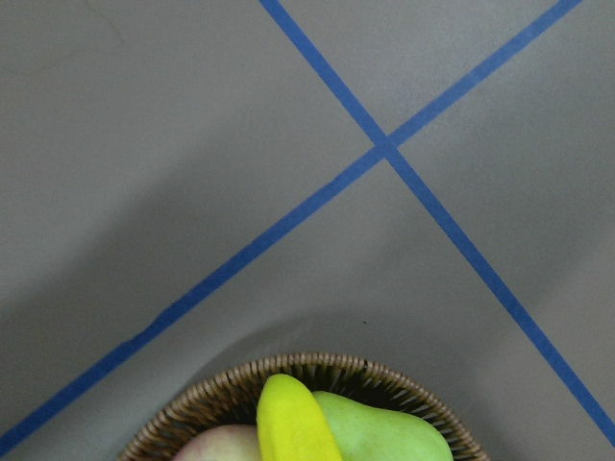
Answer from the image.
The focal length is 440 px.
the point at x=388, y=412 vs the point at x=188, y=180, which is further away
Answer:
The point at x=188, y=180
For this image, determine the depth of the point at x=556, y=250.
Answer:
283 mm
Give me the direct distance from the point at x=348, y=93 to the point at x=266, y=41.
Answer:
59 mm
